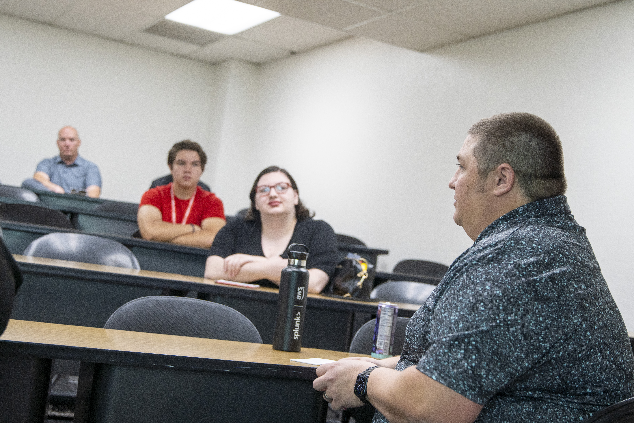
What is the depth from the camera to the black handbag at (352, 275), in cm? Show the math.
Edges: (356, 254), (345, 297)
True span parallel to the image plane ≈ 19.4 cm
Span in pixels = √((356 - 345)² + (297 - 254)²) = 44 px
Focal length ≈ 580 px
Depth = focal length · true span / span in pixels = 580 · 19.4 / 44 = 255.7 cm
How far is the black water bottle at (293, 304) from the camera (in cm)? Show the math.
Edges: (299, 243), (286, 351)
True span parallel to the image plane ≈ 28.1 cm
Span in pixels = √((299 - 286)² + (351 - 243)²) = 109 px
Depth = focal length · true span / span in pixels = 580 · 28.1 / 109 = 149.5 cm
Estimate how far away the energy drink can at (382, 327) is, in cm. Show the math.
Edges: (389, 302), (381, 359)
True span parallel to the image plane ≈ 15.6 cm
Span in pixels = √((389 - 381)² + (359 - 302)²) = 58 px
Depth = focal length · true span / span in pixels = 580 · 15.6 / 58 = 156.0 cm
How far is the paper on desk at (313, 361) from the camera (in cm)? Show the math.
Edges: (290, 360), (336, 361)
True span parallel to the image plane ≈ 11.0 cm
Span in pixels = √((336 - 290)² + (361 - 360)²) = 46 px
Depth = focal length · true span / span in pixels = 580 · 11.0 / 46 = 138.7 cm
